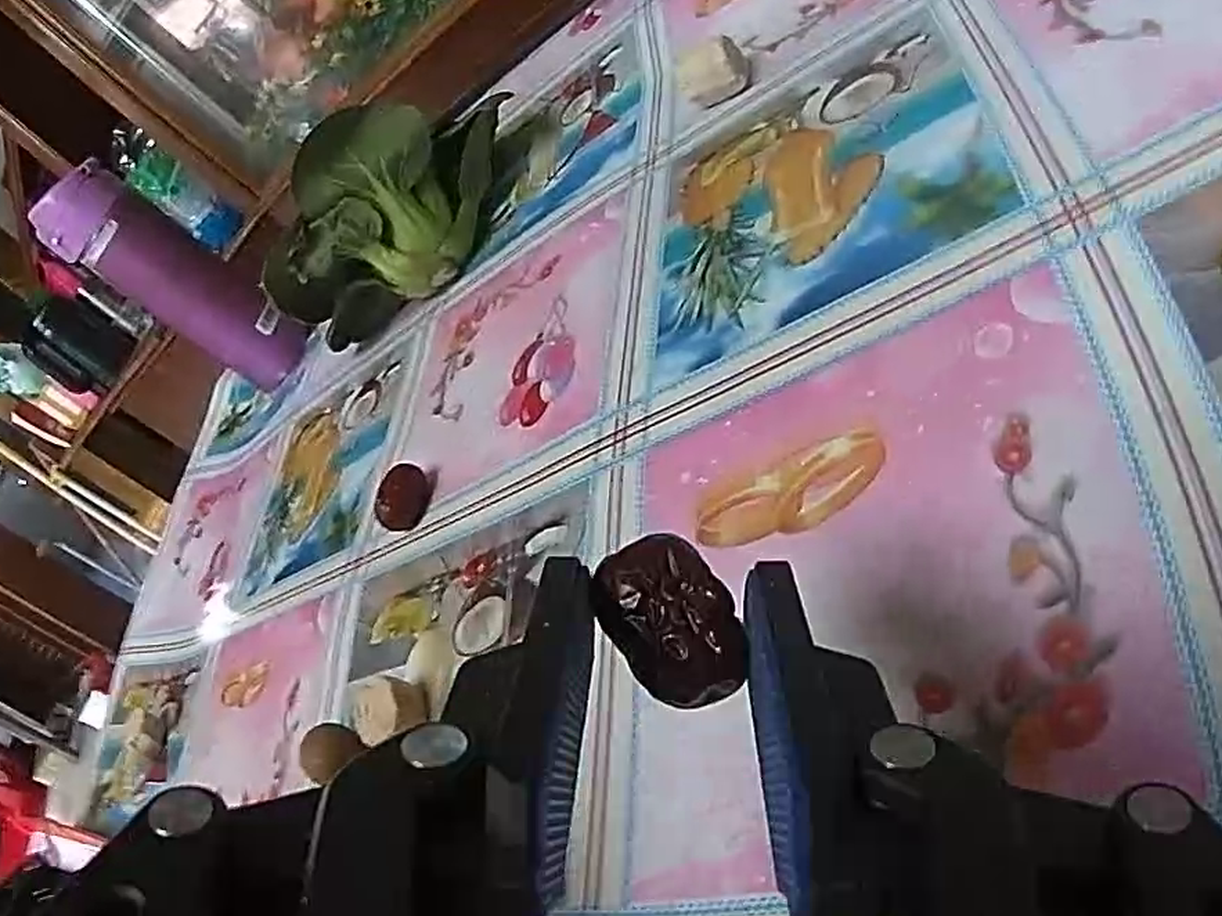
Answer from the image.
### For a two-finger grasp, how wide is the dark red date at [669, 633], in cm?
1.8 cm.

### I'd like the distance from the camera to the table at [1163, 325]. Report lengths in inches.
6.1 in.

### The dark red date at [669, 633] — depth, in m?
0.113 m.

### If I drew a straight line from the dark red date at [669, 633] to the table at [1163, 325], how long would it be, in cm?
12.0 cm.

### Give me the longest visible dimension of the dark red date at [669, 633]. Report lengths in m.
0.026 m.

